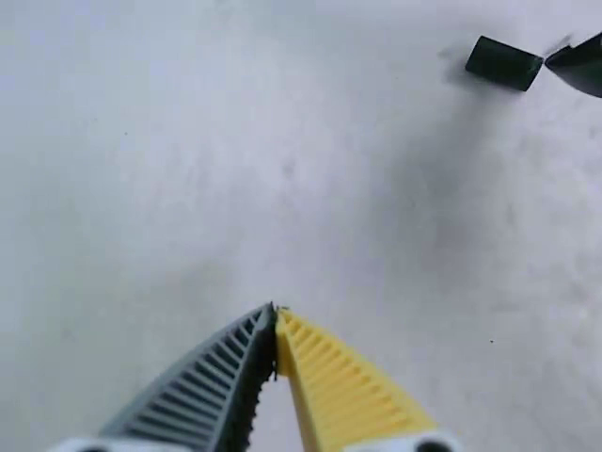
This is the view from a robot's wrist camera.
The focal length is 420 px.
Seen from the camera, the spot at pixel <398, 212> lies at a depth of 193 mm.
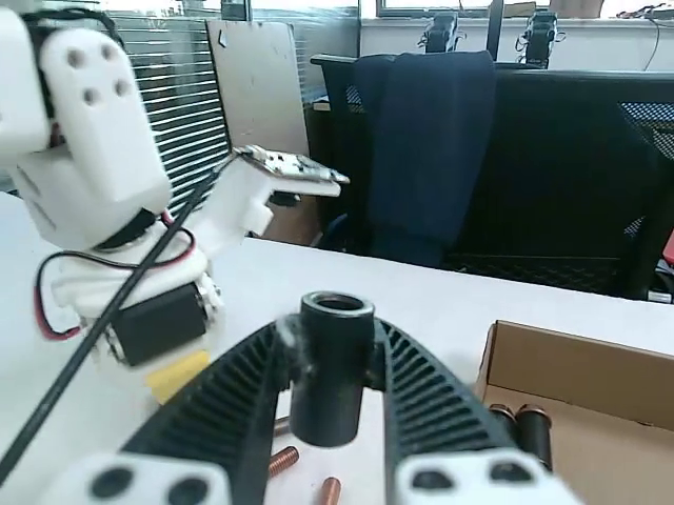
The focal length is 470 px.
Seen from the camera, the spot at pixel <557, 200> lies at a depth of 562 mm.
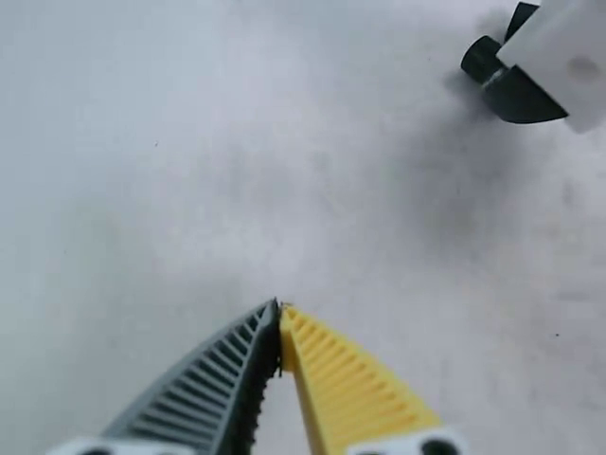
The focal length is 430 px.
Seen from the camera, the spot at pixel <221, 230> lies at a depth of 192 mm.
